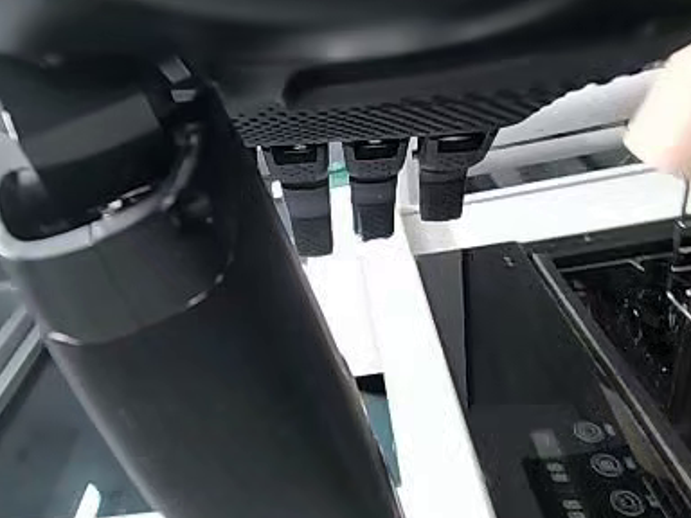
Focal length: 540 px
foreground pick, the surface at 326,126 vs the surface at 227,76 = the surface at 227,76
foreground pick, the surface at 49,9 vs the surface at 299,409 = the surface at 49,9
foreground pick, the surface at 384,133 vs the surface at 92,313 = the surface at 92,313
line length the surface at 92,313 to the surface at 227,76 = 3.1 centimeters
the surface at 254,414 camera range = 6.9 centimeters
